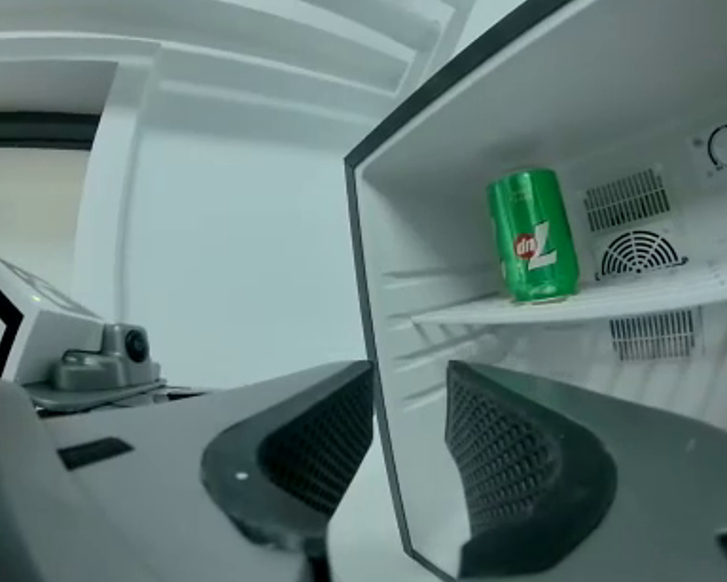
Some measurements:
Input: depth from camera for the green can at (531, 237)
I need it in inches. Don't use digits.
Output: eight inches
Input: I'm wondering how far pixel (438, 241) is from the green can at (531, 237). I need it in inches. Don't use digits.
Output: five inches
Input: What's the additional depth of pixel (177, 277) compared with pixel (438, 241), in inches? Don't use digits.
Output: sixteen inches
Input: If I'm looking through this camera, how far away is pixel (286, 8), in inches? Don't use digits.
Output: twenty-seven inches
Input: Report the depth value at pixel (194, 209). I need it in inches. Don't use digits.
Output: twenty-nine inches
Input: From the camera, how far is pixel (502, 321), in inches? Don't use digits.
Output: seven inches
